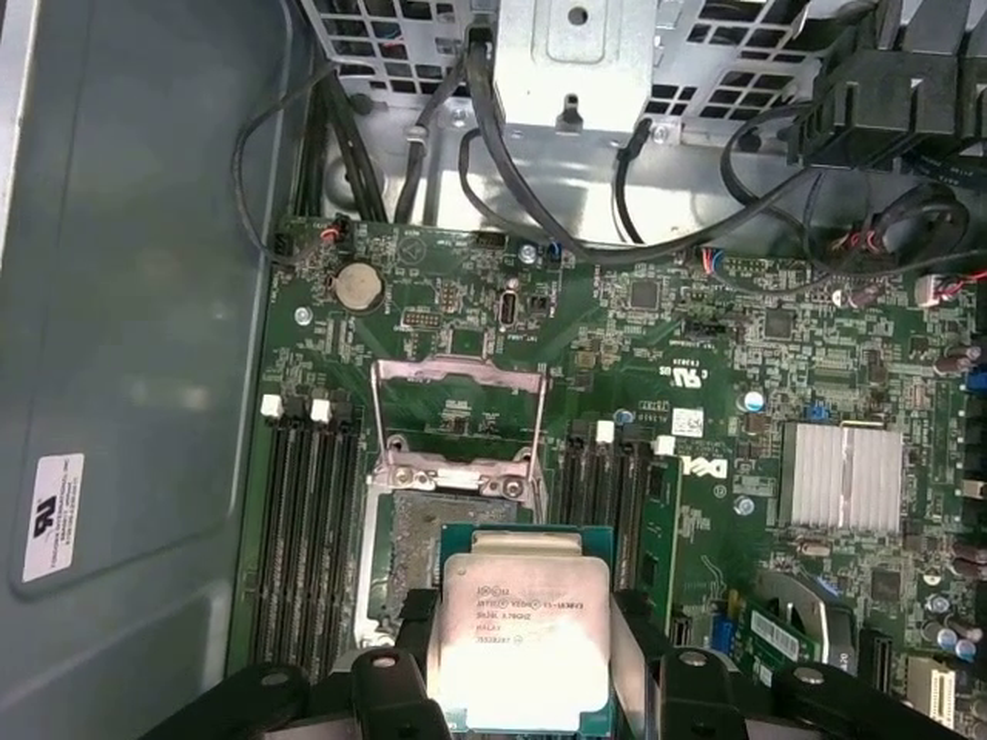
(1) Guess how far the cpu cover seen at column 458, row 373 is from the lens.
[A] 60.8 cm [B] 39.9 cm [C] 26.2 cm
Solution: C
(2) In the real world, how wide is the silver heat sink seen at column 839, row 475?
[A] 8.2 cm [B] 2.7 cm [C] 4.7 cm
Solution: C
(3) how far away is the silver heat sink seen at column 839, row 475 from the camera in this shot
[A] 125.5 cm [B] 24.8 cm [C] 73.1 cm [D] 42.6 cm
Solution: B
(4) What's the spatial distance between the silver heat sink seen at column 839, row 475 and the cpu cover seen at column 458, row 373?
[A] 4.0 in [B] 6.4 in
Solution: B
